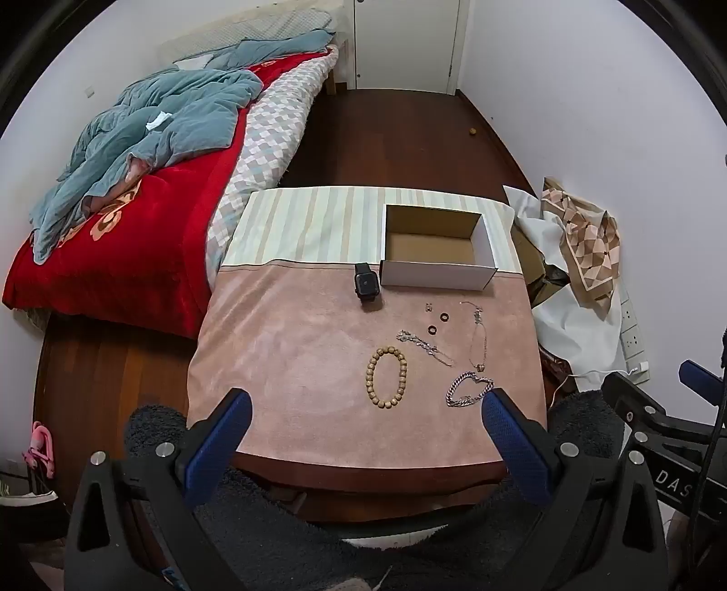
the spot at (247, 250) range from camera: 0.482 m
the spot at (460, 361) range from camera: 0.394 m
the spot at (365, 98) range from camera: 1.699 m
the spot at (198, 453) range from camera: 0.064 m
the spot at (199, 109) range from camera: 0.555 m
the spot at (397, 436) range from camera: 0.348 m
